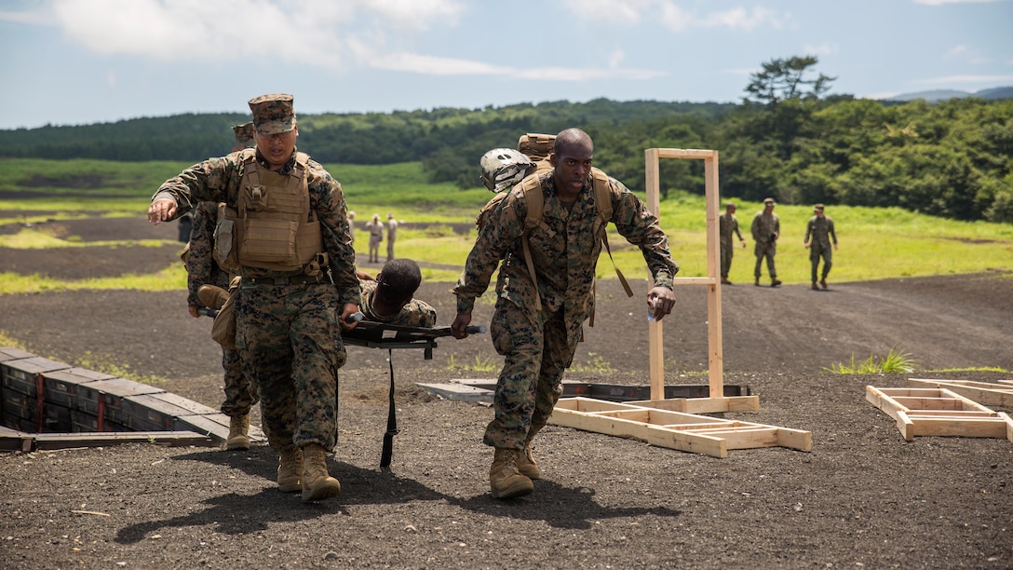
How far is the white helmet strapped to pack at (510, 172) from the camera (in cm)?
705.1
